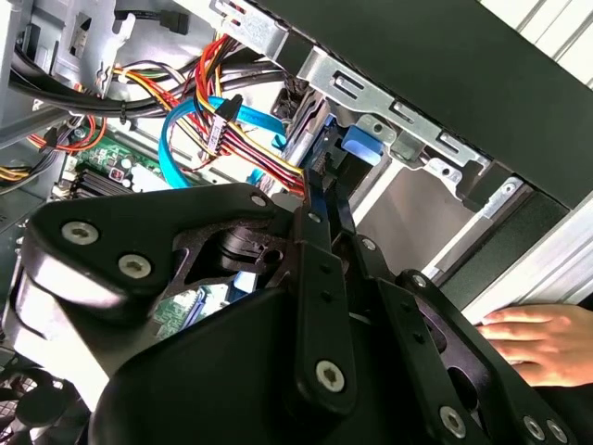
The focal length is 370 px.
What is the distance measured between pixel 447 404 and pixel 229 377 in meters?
0.042

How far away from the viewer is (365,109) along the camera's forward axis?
5.38 inches

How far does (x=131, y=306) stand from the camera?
6.6 centimetres

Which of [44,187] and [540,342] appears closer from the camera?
[44,187]

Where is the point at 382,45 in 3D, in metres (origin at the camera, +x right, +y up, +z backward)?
(0.029, 0.059, -0.122)

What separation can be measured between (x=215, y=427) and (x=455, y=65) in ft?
0.420

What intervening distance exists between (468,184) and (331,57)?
3.06 inches

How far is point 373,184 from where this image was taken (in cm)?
16.7

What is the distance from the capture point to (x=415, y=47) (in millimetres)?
122

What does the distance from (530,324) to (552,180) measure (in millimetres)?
310

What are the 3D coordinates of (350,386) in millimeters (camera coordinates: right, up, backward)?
(10, -29, -65)

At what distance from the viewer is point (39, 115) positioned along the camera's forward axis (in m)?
0.244

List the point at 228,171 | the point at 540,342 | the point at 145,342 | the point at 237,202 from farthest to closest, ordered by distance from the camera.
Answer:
the point at 540,342 > the point at 228,171 > the point at 237,202 > the point at 145,342

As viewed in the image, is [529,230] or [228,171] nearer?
[529,230]

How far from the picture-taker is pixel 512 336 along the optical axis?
38.5 cm

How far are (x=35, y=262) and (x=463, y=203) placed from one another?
0.484 ft

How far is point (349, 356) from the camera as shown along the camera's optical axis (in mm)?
71

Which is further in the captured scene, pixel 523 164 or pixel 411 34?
pixel 523 164

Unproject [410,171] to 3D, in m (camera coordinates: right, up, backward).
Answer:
(0.090, 0.039, -0.288)

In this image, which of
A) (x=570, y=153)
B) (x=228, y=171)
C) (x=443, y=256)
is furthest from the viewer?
(x=228, y=171)

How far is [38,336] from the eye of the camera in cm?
7.4

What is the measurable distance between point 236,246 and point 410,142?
9.4 centimetres

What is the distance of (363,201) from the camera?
17.1 cm
